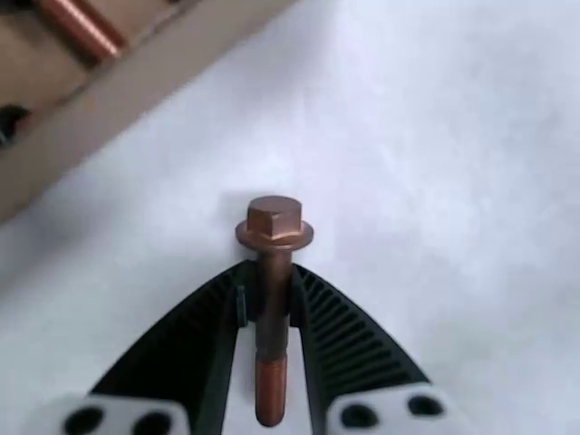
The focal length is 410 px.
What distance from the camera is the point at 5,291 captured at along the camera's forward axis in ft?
0.449

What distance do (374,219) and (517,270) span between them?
47 mm

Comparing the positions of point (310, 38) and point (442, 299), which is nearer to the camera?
point (310, 38)

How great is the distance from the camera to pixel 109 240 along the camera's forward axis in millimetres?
129

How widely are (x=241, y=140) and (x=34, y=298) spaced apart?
0.088m

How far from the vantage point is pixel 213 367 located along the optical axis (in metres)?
0.088

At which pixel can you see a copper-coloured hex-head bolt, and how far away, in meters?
(273, 238), 0.114 meters

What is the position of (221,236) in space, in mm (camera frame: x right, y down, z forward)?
(-21, 6, 127)

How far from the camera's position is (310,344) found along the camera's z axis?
9.6 centimetres

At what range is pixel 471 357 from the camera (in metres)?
0.136

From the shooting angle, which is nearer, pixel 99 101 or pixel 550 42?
pixel 99 101

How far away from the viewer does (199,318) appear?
0.104m

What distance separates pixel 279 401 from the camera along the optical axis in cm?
13.6

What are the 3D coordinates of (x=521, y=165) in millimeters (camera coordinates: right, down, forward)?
(66, -15, 117)

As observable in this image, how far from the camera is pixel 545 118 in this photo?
0.113m

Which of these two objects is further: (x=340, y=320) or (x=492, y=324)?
(x=492, y=324)

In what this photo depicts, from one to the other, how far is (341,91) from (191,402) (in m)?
0.085

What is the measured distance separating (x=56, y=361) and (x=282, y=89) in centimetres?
12.1
